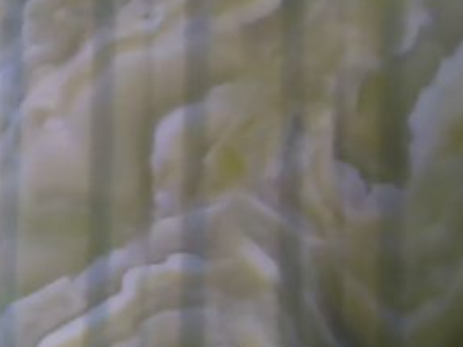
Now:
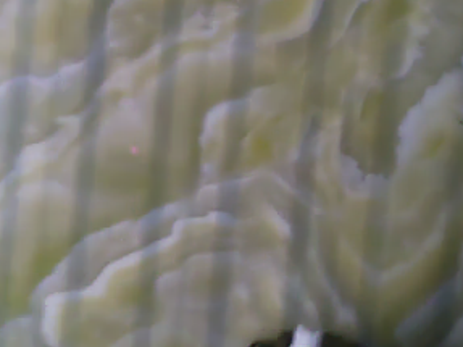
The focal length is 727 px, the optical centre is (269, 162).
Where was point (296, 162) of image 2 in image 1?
[277, 178]
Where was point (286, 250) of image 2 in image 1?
[275, 298]
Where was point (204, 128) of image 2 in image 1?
[154, 145]
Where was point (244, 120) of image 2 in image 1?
[205, 130]
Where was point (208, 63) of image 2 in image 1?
[154, 61]
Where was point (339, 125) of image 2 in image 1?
[329, 123]
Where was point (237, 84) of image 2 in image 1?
[193, 84]
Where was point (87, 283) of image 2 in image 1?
out of view
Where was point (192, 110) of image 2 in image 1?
[138, 124]
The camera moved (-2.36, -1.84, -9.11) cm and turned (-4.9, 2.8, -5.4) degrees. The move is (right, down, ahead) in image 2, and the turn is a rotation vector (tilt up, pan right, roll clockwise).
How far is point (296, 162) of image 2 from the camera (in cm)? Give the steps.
In image 1: (277, 178)
Lens distortion: small
Without the rotation = (277, 178) rotated by (4.9, -2.8, 5.4) degrees = (243, 115)
Parallax in x = 243 - 296 = -53 px
Pixels from centre = 243 - 269 = -26 px
Depth = (focal length · move right - pixels from centre · move ahead) / parallax = (727 · (-2.36) - (-26) · (-9.11)) / (-53) = (-1715.72 - 236.86) / (-53) = -1952.58 / (-53) = 36.8 cm
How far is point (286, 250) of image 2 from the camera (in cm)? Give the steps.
In image 1: (275, 298)
Lens distortion: small
Without the rotation = (275, 298) rotated by (4.9, -2.8, 5.4) degrees = (230, 233)
Parallax in x = 230 - 286 = -56 px
Pixels from centre = 230 - 269 = -39 px
Depth = (focal length · move right - pixels from centre · move ahead) / parallax = (727 · (-2.36) - (-39) · (-9.11)) / (-56) = (-1715.72 - 355.29) / (-56) = -2071.01 / (-56) = 37.0 cm
